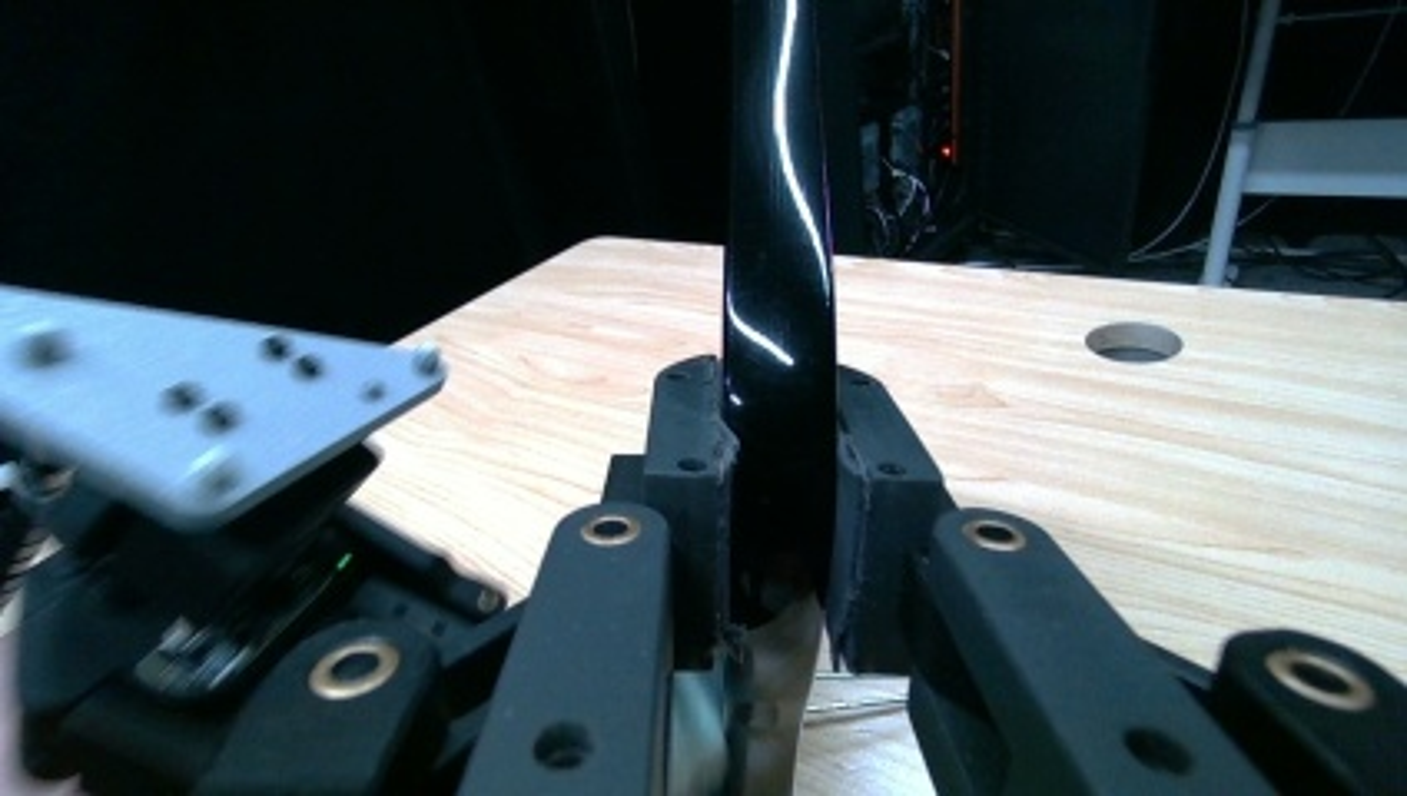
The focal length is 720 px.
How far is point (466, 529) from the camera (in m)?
0.393
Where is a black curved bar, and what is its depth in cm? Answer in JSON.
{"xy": [778, 290], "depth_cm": 8.9}
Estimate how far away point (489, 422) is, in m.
0.487
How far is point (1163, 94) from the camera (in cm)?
166.5
